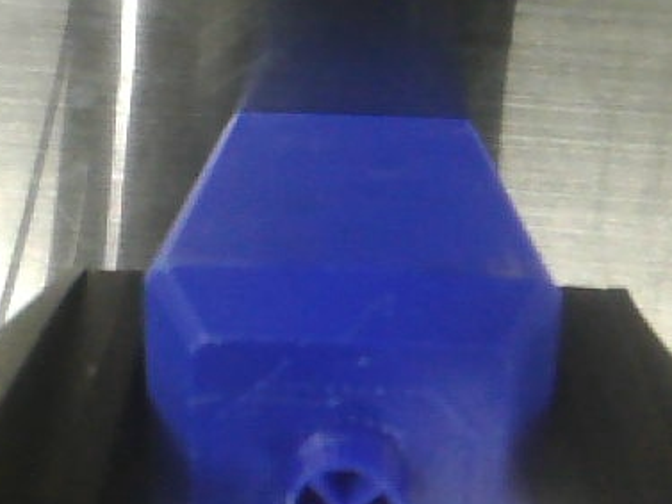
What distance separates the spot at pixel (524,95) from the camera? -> About 154 mm from the camera.
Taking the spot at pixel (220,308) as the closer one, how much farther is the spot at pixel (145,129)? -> It's 66 mm deeper.
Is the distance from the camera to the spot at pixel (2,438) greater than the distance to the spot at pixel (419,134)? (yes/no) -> No
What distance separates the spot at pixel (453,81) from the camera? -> About 154 mm from the camera.
